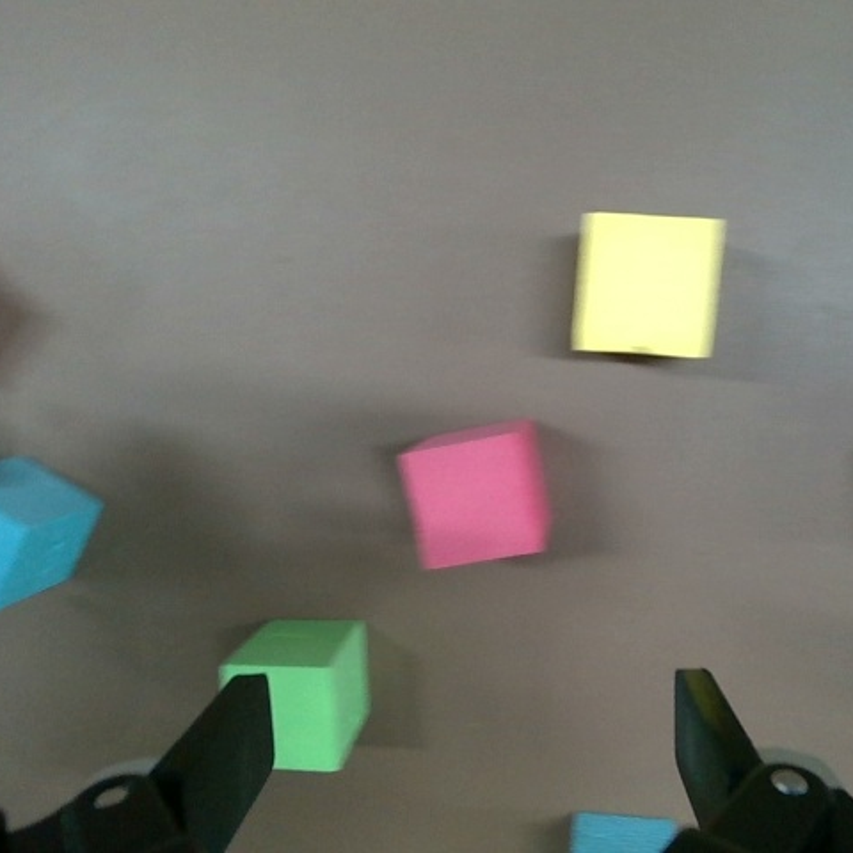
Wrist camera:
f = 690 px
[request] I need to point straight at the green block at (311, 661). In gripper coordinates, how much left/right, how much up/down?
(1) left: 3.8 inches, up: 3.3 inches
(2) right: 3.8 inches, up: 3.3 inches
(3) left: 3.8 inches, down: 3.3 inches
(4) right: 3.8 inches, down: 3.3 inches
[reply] 3
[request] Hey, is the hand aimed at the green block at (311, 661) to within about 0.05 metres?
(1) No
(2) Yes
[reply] 1
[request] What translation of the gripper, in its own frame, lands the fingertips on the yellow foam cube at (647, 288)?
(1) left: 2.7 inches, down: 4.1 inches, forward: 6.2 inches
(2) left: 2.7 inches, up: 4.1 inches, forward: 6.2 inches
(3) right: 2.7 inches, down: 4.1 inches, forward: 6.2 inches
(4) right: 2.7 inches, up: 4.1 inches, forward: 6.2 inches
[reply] 4
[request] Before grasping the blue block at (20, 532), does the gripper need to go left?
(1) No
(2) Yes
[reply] 2
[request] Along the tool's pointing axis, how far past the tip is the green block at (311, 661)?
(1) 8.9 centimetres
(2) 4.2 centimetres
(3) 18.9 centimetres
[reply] 3
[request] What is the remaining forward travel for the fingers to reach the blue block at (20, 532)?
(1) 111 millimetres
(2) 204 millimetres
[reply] 2
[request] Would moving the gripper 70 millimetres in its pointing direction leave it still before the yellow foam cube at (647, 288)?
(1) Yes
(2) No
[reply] 1
